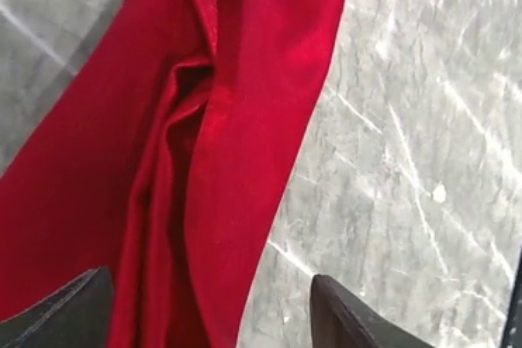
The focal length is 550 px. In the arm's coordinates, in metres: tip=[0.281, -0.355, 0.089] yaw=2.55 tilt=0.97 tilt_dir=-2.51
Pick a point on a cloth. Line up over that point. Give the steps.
Cloth: pixel (151, 176)
Where the gripper would land: (153, 272)
Gap right in the picture ≈ 0.001 m
Gap up in the picture ≈ 0.034 m
Picture right, in the arm's axes = (cos(yaw), sin(yaw)) = (cos(2.55), sin(2.55)) = (-0.830, 0.558)
Picture up, in the arm's axes = (-sin(yaw), cos(yaw)) = (-0.558, -0.830)
Move = gap right × picture right + gap up × picture up = 0.001 × (-0.830, 0.558) + 0.034 × (-0.558, -0.830) = (-0.020, -0.028) m
New position = tip + move = (0.281, -0.355) + (-0.020, -0.028) = (0.261, -0.383) m
Length of the move = √((-0.020)² + (-0.028)²) = 0.034 m
Lined up already (within 0.02 m)? 0.034 ≥ 0.02, so no
